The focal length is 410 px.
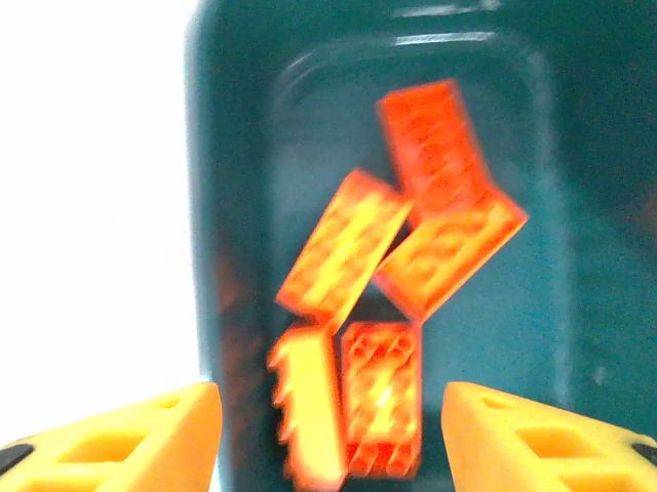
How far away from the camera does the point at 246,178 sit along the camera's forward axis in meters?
0.179

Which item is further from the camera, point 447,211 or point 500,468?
point 447,211

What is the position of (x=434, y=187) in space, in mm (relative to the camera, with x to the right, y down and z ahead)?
(46, -28, 177)

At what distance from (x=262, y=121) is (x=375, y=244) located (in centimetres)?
7.9

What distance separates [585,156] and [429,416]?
0.137 m

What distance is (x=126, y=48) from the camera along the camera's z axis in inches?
8.09

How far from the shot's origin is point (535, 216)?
19.1cm

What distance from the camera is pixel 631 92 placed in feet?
0.470

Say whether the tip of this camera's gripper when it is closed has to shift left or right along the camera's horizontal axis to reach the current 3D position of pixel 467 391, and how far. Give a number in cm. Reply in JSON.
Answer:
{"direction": "right", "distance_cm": 2.8}

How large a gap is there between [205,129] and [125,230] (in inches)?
3.66

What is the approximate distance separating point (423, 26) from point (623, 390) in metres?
0.176

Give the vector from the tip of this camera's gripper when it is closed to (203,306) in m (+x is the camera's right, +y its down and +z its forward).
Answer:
(-0.044, -0.015, 0.048)

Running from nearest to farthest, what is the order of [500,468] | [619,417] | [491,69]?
1. [500,468]
2. [619,417]
3. [491,69]

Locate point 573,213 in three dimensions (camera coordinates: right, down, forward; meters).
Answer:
(0.110, -0.017, 0.180)

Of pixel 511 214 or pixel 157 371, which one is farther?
pixel 157 371

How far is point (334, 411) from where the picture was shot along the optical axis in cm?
16.8

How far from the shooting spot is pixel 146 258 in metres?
0.206

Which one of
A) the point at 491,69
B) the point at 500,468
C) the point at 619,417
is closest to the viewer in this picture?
the point at 500,468

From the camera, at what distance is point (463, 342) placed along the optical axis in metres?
0.195

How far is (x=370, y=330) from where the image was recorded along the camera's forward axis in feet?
0.584

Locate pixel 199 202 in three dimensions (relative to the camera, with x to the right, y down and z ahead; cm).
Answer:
(-4.5, -1.7, 14.2)

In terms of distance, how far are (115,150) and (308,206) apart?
105mm

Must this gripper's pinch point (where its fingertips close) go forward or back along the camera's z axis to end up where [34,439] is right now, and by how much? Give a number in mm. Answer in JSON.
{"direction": "back", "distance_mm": 27}

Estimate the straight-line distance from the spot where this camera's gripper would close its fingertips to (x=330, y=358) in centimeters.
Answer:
8.0

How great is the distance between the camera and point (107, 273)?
0.208m

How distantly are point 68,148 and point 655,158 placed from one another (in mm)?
259
